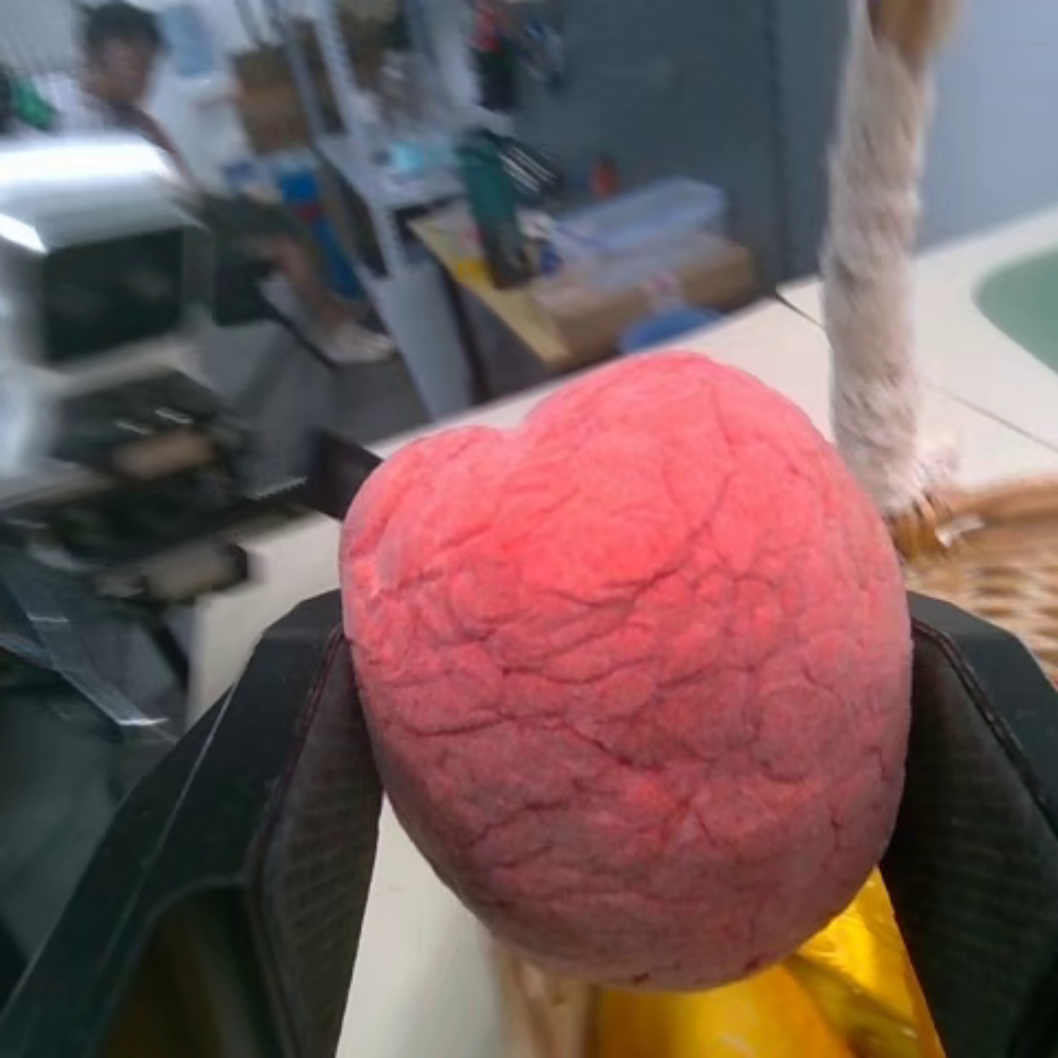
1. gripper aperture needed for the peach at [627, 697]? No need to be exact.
Around 2 inches
